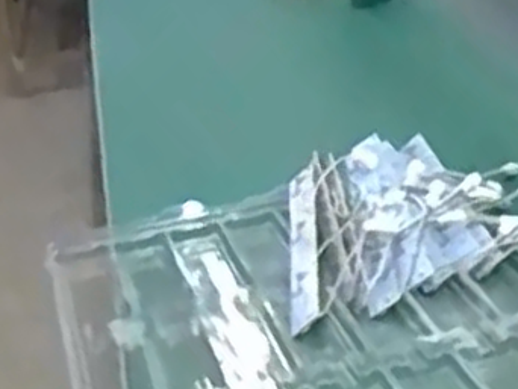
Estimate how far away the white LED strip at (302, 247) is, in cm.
75.7
